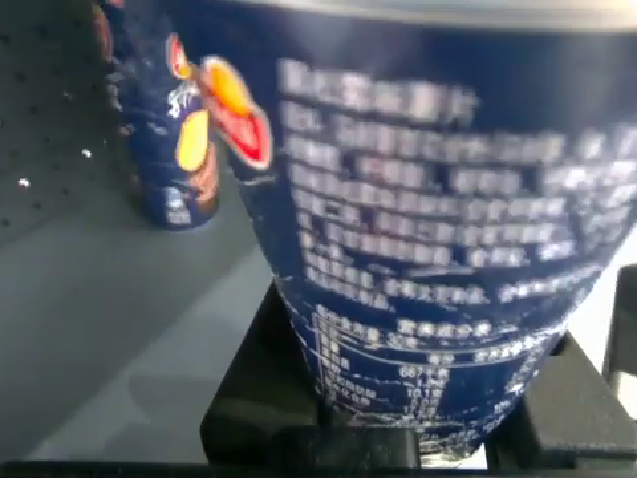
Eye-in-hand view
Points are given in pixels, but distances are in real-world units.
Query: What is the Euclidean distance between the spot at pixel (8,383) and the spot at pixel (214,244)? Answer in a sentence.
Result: The distance from the spot at pixel (8,383) to the spot at pixel (214,244) is 0.159 m.
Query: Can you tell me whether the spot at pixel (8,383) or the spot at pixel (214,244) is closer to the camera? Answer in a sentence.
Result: Checking the spot at pixel (8,383) against the spot at pixel (214,244), the one with less depth is the spot at pixel (8,383).
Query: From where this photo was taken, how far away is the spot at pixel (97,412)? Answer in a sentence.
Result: The distance between the lens and the spot at pixel (97,412) is 0.259 m.
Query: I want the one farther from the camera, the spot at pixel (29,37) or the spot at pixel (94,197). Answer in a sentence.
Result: Comparing how far the spot at pixel (29,37) and the spot at pixel (94,197) are from the camera, the farther is the spot at pixel (94,197).
